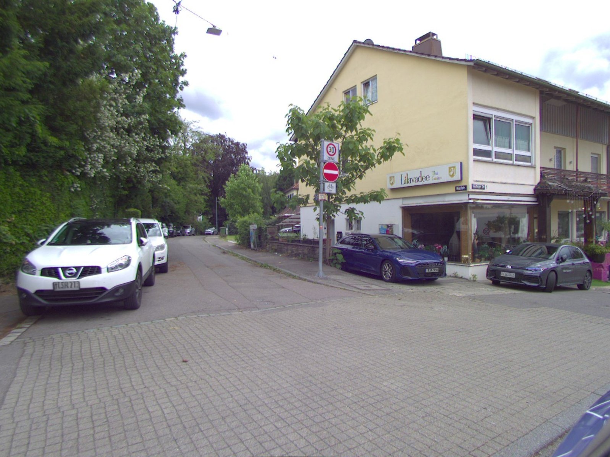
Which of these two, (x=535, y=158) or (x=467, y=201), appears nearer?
(x=467, y=201)

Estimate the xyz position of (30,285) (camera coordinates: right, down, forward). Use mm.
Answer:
(-4134, 824, 5594)

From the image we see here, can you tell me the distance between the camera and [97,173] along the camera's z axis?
11.8m

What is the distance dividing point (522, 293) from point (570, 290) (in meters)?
2.09

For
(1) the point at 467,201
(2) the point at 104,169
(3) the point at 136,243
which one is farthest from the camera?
(1) the point at 467,201

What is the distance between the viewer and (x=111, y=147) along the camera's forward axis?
1231cm

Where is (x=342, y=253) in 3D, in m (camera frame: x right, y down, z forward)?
(1.37, 0.86, 13.79)

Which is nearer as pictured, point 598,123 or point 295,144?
point 295,144

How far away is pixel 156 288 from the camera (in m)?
8.72

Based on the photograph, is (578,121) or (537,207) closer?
(537,207)

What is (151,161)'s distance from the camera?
14.6 meters

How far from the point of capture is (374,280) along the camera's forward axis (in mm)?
11148

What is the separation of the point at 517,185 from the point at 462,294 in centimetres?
697

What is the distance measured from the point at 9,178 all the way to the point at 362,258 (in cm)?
992

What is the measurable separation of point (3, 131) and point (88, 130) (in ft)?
7.88

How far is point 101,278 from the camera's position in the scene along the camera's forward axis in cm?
585

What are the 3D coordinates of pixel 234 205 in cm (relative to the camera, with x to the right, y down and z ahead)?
(-845, -268, 4487)

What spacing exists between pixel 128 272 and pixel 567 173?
17505mm

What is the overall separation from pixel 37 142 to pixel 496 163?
46.1ft

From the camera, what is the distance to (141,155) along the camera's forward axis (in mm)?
14153

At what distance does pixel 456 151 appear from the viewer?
13.4 metres

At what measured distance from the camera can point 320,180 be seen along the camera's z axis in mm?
11358

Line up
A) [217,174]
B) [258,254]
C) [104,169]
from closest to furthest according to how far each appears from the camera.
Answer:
[104,169] → [258,254] → [217,174]
